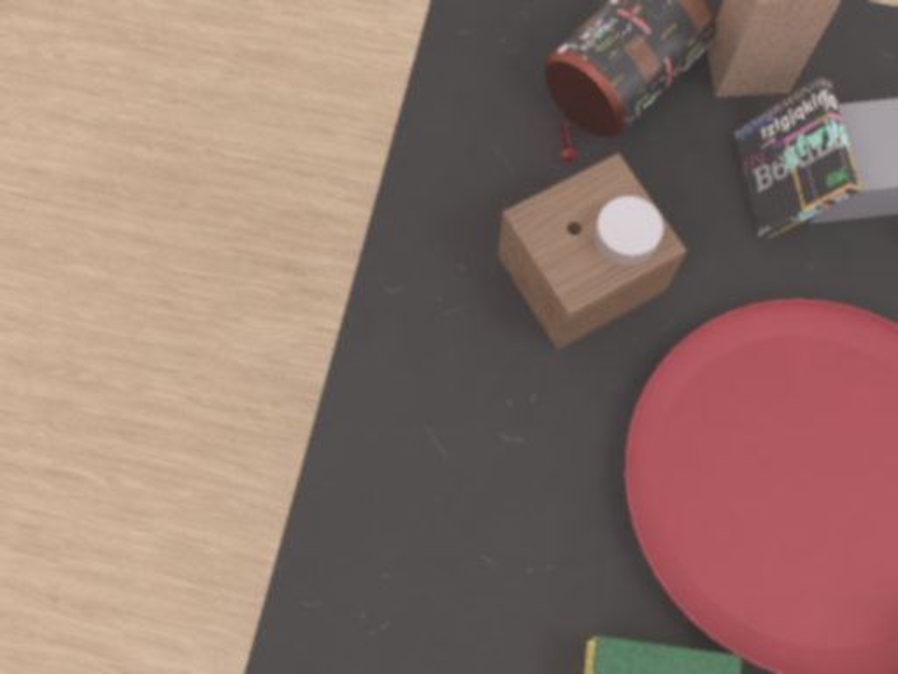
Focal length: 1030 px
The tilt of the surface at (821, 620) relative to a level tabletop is 0°.
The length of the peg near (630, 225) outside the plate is 1.6 cm.
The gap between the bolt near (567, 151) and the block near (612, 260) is 3.6 cm.
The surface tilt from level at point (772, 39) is 90°.
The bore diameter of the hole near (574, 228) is 1.0 cm.
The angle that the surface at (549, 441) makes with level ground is 0°.
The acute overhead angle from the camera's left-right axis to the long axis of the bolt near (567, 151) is 86°.
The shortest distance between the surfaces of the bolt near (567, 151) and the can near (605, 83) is 0.4 cm.
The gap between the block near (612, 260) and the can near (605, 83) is 3.8 cm.
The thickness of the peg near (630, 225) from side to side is 4.1 cm.
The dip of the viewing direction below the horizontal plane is 70°.
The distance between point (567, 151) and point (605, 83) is 6.5 cm.
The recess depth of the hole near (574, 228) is 1.6 cm.
